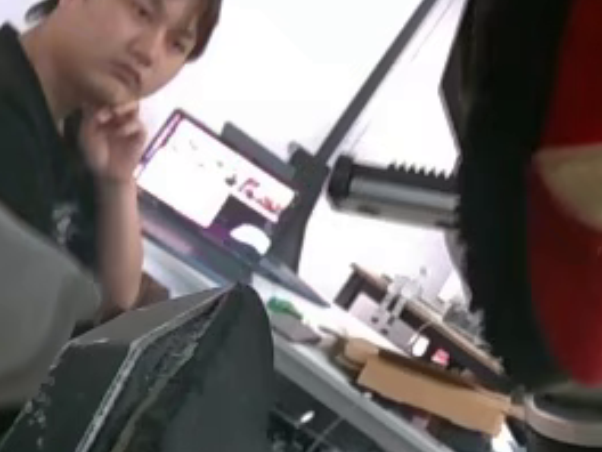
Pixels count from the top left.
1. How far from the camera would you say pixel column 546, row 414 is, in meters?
Approximately 0.33 m.
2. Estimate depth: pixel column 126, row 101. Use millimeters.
Approximately 1114 mm.
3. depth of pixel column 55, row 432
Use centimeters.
Approximately 7 cm.
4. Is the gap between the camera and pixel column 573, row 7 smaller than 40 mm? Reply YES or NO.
NO.
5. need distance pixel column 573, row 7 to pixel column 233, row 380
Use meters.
Approximately 0.05 m.
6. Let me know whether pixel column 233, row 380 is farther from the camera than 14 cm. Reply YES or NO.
NO.
